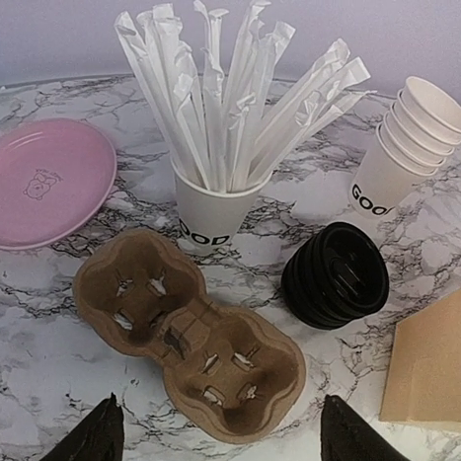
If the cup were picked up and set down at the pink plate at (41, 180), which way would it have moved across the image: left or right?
left
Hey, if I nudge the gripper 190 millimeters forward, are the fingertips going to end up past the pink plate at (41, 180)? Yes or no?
no
